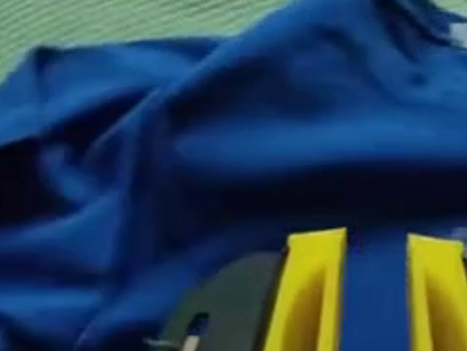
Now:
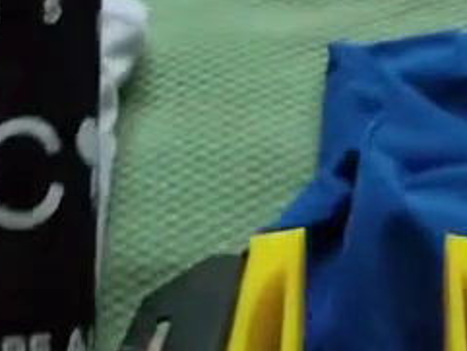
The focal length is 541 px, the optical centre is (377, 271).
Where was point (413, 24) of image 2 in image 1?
out of view
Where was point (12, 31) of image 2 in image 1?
out of view
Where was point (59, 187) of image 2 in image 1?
out of view
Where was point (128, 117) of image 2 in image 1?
out of view
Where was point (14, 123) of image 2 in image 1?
out of view
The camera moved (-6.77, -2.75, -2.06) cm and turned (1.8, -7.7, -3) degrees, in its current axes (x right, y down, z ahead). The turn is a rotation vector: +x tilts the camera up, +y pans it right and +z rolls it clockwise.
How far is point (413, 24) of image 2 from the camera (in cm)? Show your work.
Same point in image 1: out of view, so can't triangulate
Depth ≈ 33.1 cm
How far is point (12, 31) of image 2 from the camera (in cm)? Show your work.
Same point in image 1: out of view, so can't triangulate
Depth ≈ 17.7 cm
